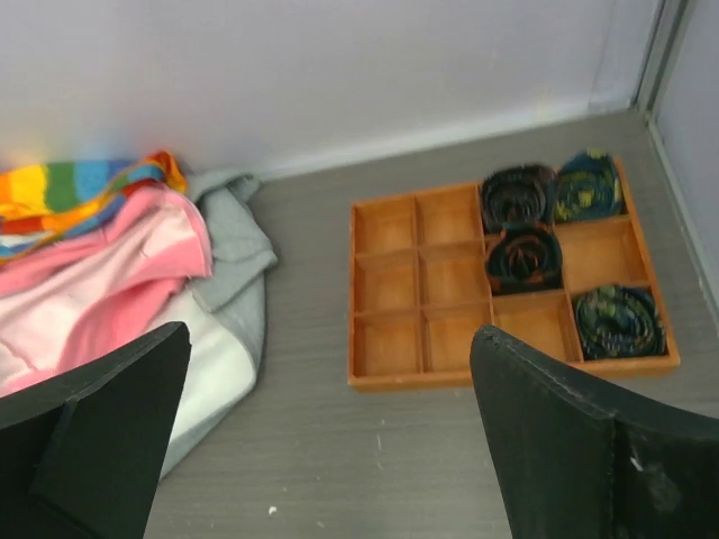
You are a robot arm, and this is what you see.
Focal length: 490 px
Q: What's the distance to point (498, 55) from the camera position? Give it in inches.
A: Its depth is about 25.6 in.
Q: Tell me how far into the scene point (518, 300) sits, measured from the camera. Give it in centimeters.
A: Its depth is about 57.0 cm.
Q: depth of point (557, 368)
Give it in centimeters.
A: That's 10.5 cm.
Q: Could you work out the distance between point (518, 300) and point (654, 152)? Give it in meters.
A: 0.294 m or so.
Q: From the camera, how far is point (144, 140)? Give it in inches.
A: About 30.5 in.
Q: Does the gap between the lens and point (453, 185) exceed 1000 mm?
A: no
